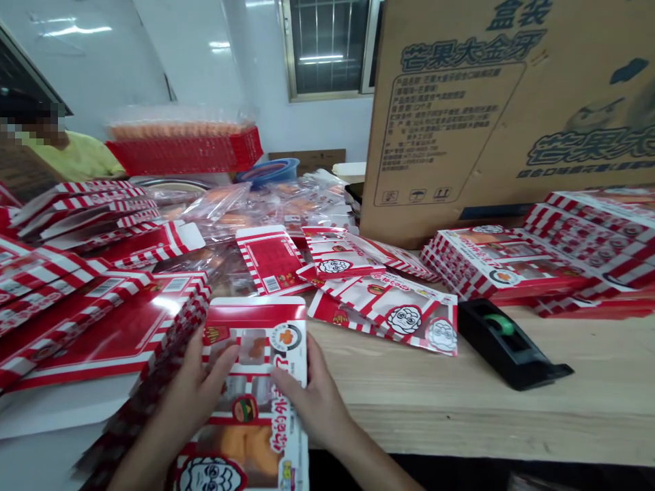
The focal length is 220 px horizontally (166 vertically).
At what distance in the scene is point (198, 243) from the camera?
0.431 m

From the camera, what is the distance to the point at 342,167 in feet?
3.640

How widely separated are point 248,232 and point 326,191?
44.7cm

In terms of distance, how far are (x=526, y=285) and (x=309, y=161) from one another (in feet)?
6.219

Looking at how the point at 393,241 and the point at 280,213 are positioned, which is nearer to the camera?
the point at 393,241

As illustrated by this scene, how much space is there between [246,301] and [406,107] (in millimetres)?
459

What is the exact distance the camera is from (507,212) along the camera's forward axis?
0.549 meters

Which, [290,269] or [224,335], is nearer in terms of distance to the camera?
[224,335]

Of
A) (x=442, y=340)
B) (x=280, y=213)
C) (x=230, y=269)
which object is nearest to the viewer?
(x=442, y=340)

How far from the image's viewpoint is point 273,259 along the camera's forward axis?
0.474 meters

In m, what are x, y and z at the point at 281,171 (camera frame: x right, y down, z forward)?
(-0.197, -0.412, 0.880)

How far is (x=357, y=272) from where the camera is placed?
0.421 m

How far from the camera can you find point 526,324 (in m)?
0.458

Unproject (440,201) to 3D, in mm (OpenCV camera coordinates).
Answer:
(245, -130, 505)

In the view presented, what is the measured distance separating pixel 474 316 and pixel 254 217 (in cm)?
54.3

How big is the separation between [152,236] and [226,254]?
16.9 centimetres

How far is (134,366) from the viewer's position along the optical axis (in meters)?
0.184

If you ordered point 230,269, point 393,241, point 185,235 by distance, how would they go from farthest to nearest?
point 393,241 > point 230,269 > point 185,235

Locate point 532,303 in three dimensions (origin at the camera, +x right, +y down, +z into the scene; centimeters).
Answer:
(39.3, 15.0, 46.7)

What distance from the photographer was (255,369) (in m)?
0.239

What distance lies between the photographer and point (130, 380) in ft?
0.570

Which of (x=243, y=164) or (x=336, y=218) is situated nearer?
(x=336, y=218)

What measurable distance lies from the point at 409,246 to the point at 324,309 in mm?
359
